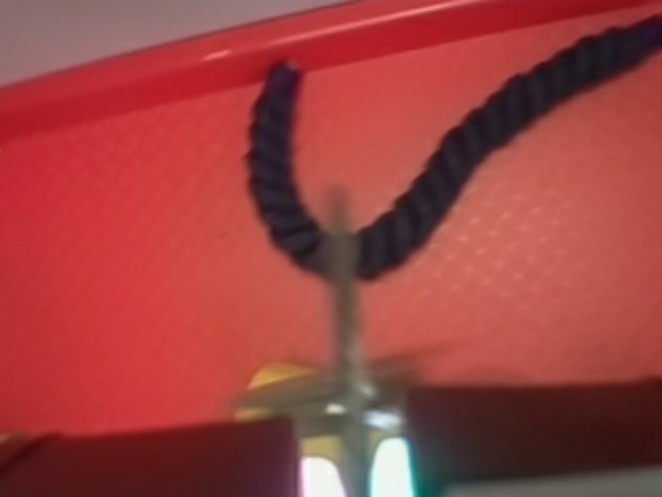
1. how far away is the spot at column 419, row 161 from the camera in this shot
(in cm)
26.4cm
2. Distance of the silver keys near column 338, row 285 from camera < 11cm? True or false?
False
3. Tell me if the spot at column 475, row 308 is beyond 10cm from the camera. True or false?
True
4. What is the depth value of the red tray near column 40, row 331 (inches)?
11.2in
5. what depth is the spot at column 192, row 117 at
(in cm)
28.1cm
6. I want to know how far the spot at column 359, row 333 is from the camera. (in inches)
10.3in
